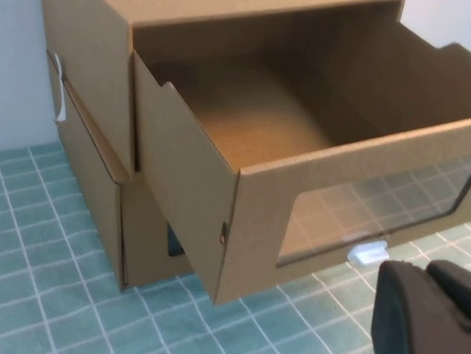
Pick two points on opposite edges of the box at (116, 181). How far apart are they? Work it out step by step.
Physical size ≈ 19.0 cm
Edges: (88, 112), (156, 280)
Apparent size = √((156 − 88)² + (280 − 112)²) = 181 px
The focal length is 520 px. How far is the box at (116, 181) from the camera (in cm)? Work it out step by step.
Distance from the camera = focal length × physical size / apparent size = 520 × 19.0 / 181 = 54.6 cm
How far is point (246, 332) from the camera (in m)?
0.516
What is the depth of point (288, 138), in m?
0.552
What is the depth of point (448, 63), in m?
0.479
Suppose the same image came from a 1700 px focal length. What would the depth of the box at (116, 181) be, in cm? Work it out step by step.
Distance from the camera = focal length × physical size / apparent size = 1700 × 19.0 / 181 = 178.5 cm
